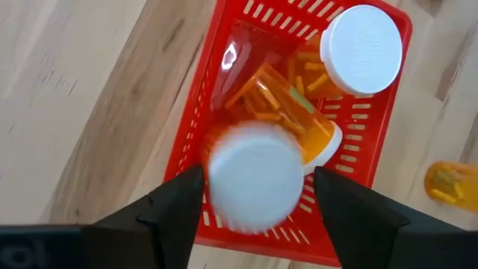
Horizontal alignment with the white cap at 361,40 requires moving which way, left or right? Right.
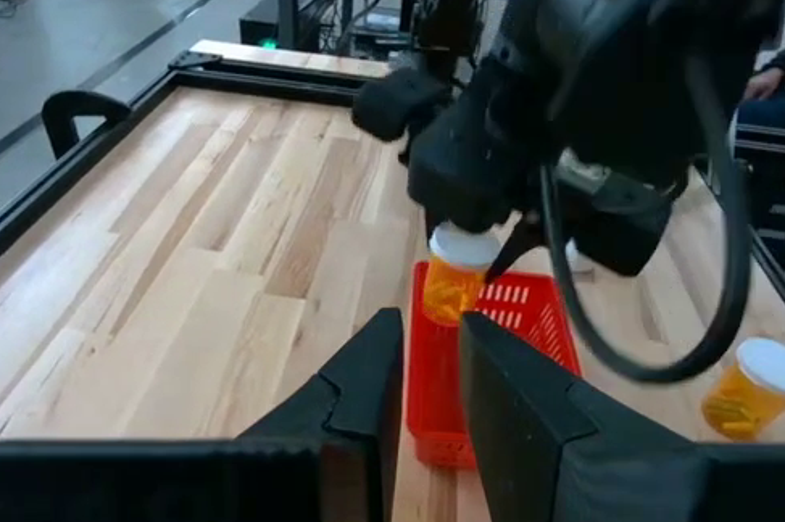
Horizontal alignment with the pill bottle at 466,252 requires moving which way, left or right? Right.
